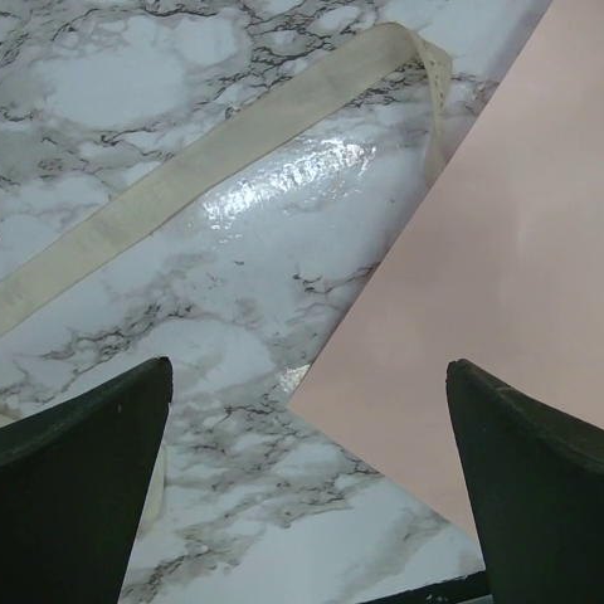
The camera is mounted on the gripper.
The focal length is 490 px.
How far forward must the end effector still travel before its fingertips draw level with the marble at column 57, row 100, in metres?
0.172 metres

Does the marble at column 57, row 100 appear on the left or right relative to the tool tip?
Left

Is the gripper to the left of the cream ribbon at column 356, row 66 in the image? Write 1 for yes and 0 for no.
1

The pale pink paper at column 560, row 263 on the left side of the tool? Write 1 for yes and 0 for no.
0

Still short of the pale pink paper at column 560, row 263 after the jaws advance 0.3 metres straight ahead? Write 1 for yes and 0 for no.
0

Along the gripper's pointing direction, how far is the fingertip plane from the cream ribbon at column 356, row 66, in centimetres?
17.1 centimetres

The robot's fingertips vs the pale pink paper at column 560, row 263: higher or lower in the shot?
Lower

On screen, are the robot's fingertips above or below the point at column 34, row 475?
Above

